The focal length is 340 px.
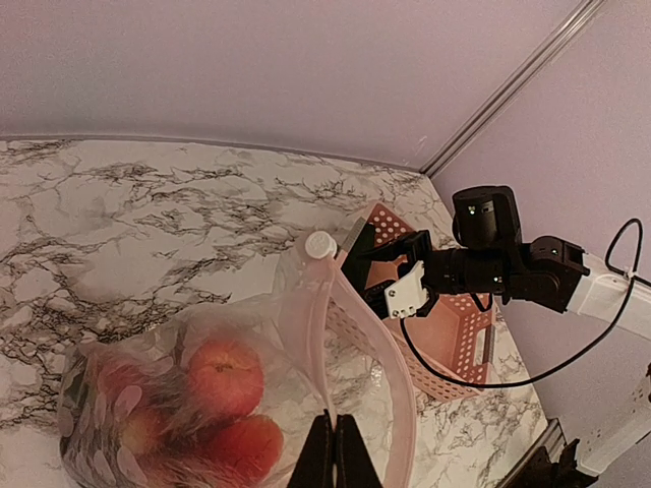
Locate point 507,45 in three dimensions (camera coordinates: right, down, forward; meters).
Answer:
(0.374, -0.439, 0.579)

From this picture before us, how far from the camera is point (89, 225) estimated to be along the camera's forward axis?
362mm

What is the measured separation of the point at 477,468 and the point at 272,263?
0.470 metres

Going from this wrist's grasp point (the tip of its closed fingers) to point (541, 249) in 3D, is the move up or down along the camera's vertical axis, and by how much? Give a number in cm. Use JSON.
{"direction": "up", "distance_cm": 5.4}

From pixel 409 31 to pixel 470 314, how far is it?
0.529 m

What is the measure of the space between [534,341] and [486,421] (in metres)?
0.271

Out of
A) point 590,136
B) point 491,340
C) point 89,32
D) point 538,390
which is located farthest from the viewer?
point 538,390

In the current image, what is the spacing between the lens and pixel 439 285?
0.404 meters

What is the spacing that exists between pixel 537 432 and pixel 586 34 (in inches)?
34.99

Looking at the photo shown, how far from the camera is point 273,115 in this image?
57.7 cm

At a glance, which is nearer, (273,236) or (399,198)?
(273,236)

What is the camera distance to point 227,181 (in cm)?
51.9

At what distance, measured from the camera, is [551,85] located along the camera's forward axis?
617 mm

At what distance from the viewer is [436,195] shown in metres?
0.847

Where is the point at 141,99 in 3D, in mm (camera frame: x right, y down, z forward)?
(-292, -233, 439)

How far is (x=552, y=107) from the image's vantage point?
623mm

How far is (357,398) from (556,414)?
0.570m

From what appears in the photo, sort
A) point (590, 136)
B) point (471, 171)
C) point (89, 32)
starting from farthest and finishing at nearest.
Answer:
point (471, 171) → point (590, 136) → point (89, 32)

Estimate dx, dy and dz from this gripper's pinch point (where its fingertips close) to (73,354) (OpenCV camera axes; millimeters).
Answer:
(-273, 56, 188)

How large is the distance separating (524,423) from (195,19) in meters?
0.903

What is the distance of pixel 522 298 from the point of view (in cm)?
33.6

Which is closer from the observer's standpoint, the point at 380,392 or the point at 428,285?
the point at 428,285

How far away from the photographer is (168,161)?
0.478 meters

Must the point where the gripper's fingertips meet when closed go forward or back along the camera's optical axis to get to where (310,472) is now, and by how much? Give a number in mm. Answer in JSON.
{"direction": "back", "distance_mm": 29}

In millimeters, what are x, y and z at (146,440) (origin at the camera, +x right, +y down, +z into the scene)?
(-138, 142, 204)

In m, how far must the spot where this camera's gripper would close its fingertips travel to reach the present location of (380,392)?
0.387

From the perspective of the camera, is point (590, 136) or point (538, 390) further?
point (538, 390)
